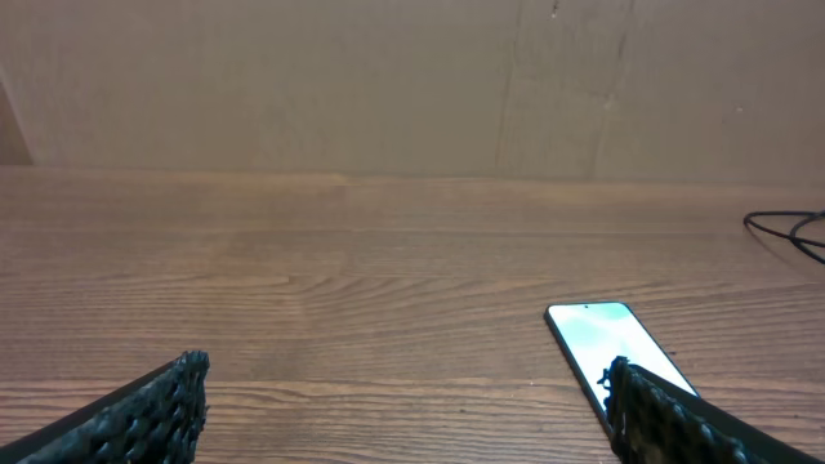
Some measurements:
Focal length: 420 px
Query: Work out how far the gripper fingertips are from the phone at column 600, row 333.
Result: 29 cm
